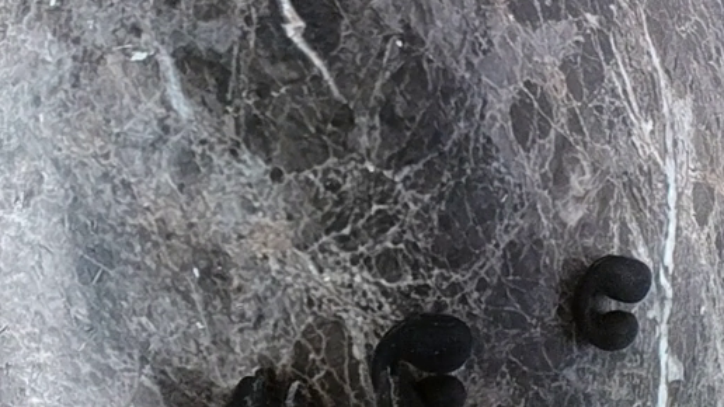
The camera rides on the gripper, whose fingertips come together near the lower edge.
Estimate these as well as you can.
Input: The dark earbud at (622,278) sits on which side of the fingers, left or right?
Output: right
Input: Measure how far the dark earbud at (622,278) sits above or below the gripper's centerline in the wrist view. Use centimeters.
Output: 1.1 up
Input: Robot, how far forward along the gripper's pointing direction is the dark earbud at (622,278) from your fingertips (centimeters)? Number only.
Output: 2.1
